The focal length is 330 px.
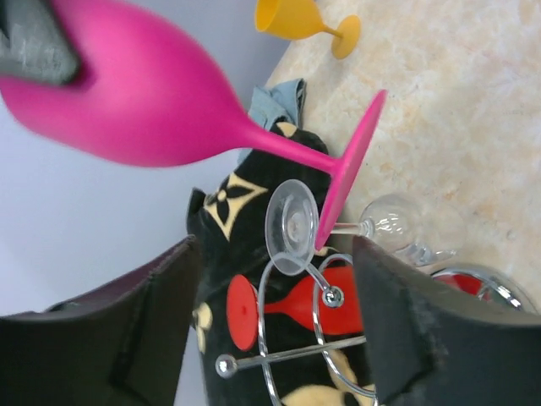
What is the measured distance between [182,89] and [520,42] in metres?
0.391

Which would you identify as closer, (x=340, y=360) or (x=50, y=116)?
(x=50, y=116)

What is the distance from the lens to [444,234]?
30.1cm

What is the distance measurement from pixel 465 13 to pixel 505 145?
182mm

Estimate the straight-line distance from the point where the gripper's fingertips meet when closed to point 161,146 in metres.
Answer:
0.069

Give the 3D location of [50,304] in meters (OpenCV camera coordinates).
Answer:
(-0.405, 0.183, 0.589)

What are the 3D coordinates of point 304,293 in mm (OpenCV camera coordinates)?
(35, 104, 384)

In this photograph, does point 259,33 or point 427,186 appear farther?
point 259,33

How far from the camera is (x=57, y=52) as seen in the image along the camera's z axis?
0.427 feet

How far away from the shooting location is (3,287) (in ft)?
1.870

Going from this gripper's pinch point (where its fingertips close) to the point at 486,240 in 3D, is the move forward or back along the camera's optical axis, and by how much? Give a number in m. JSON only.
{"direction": "forward", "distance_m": 0.219}

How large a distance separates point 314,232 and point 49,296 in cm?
59.4

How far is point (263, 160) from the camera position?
55.2cm

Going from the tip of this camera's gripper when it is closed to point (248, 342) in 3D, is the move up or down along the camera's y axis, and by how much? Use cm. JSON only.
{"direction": "down", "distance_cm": 11.8}

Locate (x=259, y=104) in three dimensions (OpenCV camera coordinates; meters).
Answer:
(-0.036, -0.243, 0.809)

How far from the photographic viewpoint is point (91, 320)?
0.197 ft

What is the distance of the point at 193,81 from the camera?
14.2 cm

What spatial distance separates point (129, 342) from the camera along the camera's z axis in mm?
73

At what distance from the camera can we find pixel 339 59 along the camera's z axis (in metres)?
0.614

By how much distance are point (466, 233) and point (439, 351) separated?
383 millimetres

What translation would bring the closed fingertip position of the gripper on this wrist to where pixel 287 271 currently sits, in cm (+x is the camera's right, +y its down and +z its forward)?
(0.9, 3.0, 9.3)

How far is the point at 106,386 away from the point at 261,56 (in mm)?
903

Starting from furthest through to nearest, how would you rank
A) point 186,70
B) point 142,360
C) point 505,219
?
point 505,219
point 186,70
point 142,360

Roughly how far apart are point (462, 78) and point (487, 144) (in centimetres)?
9.3

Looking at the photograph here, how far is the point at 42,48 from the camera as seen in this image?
132mm

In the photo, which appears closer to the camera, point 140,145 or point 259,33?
point 140,145

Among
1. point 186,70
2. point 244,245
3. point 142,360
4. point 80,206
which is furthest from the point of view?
point 80,206
